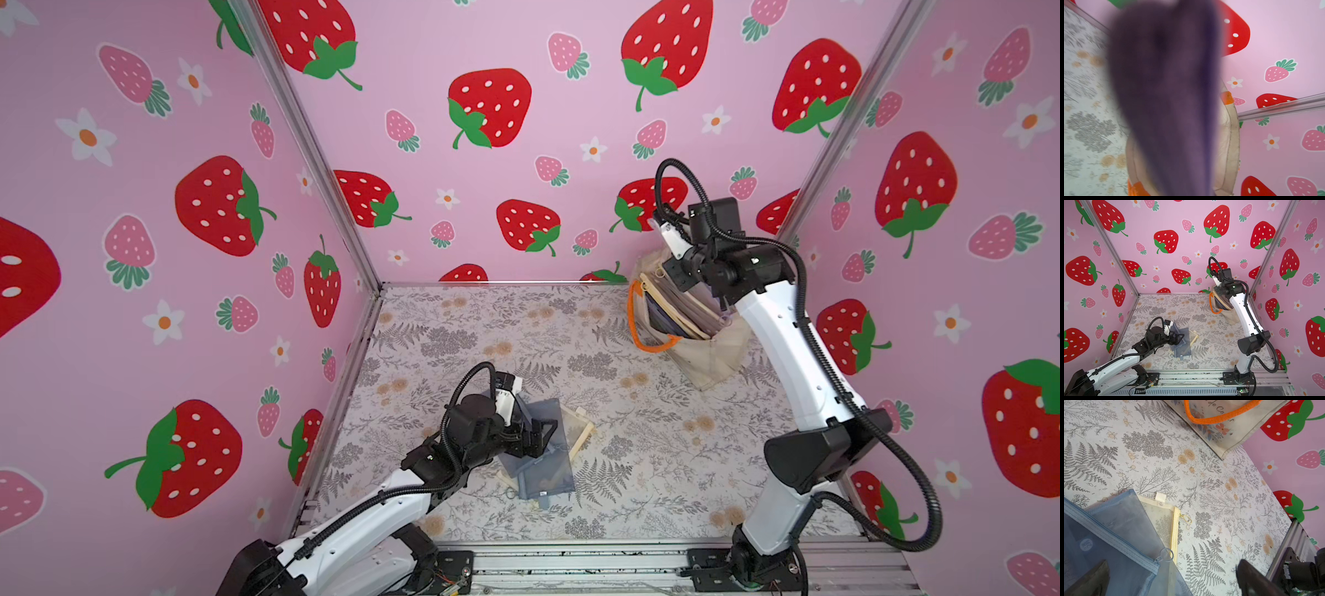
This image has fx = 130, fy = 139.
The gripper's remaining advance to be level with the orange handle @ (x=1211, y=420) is 0.313 meters.
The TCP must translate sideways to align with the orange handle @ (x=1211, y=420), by 0.093 meters to the right.
